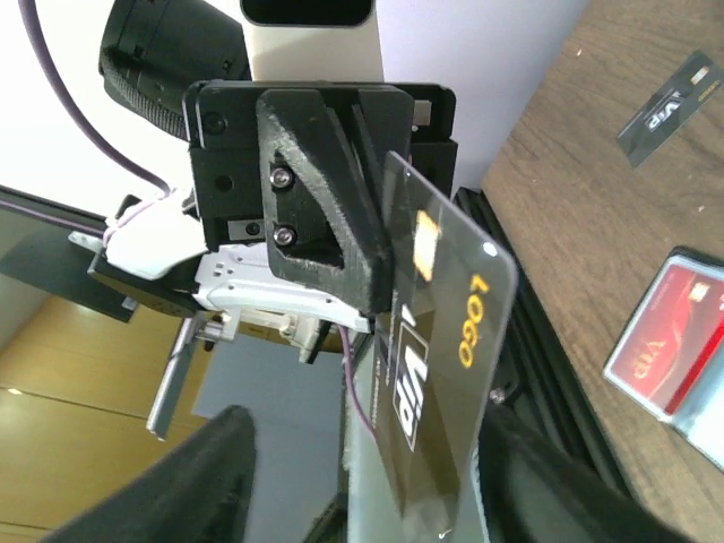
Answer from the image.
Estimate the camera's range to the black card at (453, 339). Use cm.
7.3 cm
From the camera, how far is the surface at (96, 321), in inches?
146.0 in
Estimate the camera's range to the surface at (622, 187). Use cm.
38.0 cm
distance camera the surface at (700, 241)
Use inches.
11.7 in
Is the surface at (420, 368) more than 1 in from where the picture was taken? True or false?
true
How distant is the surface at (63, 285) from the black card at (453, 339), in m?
0.911 m
